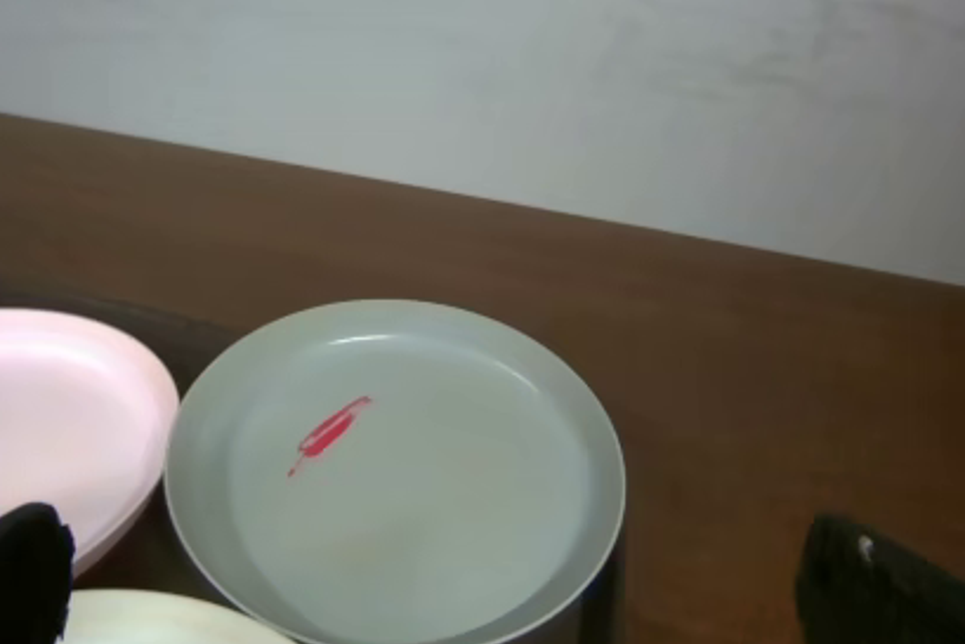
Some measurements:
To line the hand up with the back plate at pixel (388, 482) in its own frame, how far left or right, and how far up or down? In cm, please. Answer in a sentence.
The alignment correction needed for the back plate at pixel (388, 482) in the tool frame is 1.9 centimetres to the left and 15.0 centimetres down.
